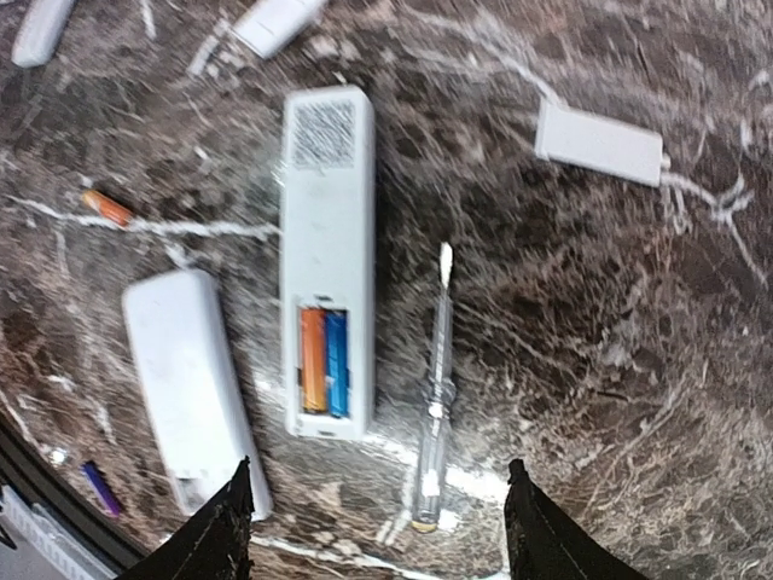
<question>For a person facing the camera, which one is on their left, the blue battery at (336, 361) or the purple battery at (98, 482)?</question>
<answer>The blue battery</answer>
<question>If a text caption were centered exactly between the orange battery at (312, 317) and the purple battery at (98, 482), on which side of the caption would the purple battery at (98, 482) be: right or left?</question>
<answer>Left</answer>
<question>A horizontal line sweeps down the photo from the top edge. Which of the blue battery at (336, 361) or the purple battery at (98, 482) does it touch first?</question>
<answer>The blue battery</answer>
